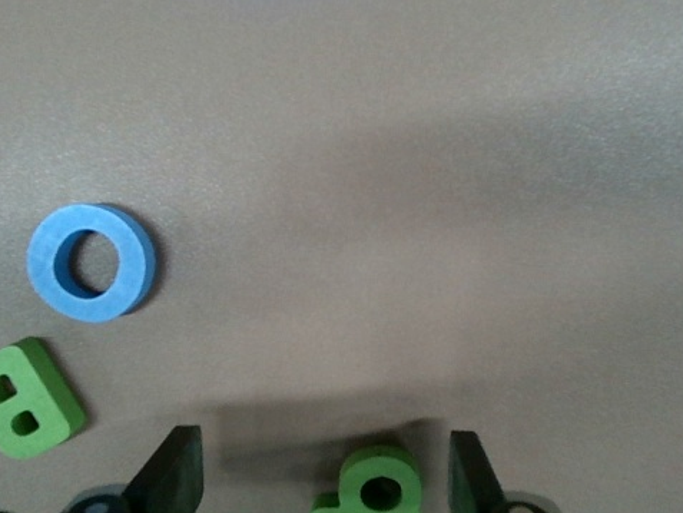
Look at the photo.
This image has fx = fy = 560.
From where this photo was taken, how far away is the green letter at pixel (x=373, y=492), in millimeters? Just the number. 162
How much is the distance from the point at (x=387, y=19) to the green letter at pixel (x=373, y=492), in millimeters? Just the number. 133
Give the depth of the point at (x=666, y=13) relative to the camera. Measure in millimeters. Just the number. 143
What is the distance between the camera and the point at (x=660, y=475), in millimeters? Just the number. 159
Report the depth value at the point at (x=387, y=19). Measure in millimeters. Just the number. 147
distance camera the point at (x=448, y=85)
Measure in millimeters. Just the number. 148
